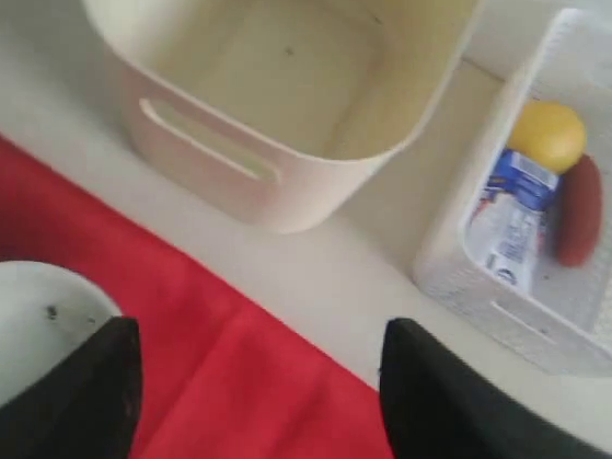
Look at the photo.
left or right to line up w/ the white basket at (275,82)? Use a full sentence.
To reach the white basket at (275,82), the hand has to go right.

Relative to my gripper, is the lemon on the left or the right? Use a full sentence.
In the photo, the lemon is found to the right of the gripper.

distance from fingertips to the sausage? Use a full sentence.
From the fingertips, the distance to the sausage comes to 34.7 cm.

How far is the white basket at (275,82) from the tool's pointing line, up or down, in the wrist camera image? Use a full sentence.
The up/down move of the end effector in its own frame that lines it up with the white basket at (275,82) is 1.8 cm up.

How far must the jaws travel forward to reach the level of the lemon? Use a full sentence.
Along where the gripper points, the separation between its tips and the lemon is 26.4 cm.

